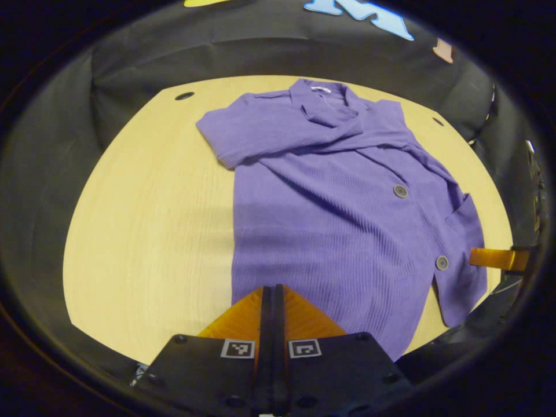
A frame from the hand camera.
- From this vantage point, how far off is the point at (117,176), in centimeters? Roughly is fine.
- 23 centimeters.
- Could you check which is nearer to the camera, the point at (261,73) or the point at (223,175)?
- The point at (223,175).
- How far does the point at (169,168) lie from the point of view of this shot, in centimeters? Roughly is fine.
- 24 centimeters.
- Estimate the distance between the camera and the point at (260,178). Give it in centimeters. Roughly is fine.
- 22 centimeters.
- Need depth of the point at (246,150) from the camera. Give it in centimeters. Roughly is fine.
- 23 centimeters.
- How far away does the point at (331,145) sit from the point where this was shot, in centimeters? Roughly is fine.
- 25 centimeters.
